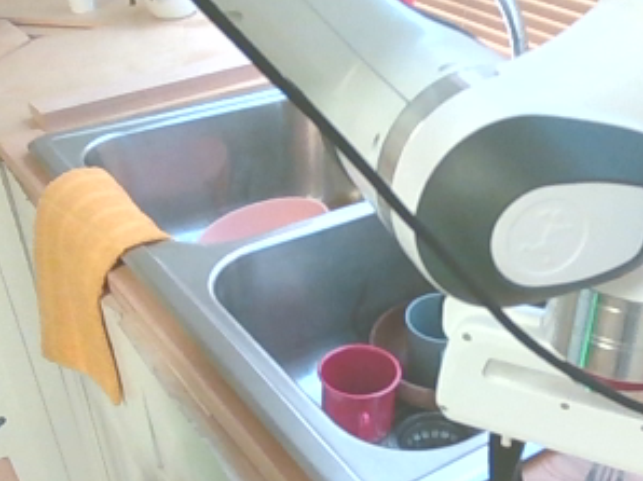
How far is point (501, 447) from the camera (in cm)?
51.1
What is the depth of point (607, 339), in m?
0.405
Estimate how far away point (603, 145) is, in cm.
32.4
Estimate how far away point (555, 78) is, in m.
0.330
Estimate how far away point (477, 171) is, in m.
0.316
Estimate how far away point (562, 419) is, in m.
0.472
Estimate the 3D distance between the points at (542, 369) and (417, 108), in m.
0.178
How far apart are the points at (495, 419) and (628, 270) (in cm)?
16.6
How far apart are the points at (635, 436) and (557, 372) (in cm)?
5.4
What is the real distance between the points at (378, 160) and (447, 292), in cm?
6.6
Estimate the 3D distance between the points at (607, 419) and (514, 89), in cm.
20.5
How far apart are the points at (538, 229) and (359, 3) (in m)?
0.144
